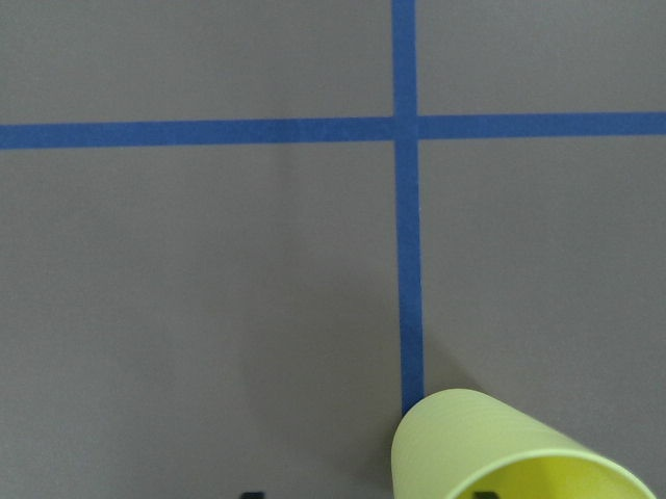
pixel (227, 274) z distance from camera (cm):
20.4
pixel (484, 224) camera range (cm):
20.8
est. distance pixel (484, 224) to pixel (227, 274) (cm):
11.2
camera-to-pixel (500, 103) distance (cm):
20.6
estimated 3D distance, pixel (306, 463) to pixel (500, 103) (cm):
17.5
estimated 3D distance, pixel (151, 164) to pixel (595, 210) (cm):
19.0
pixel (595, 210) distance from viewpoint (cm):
21.0
